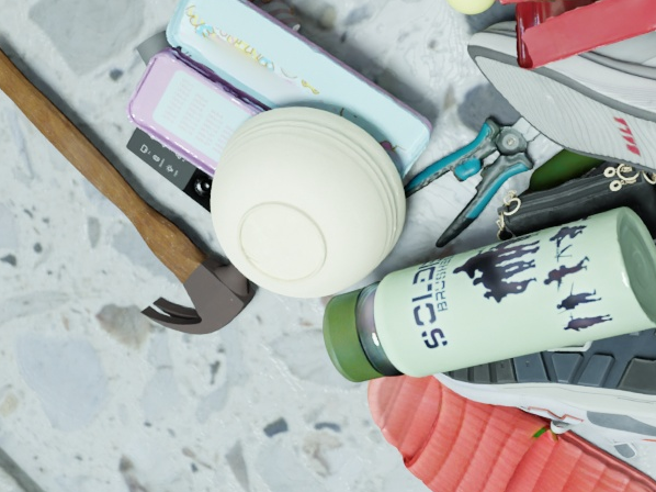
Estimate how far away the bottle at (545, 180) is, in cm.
72.7
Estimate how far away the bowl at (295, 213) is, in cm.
74.2
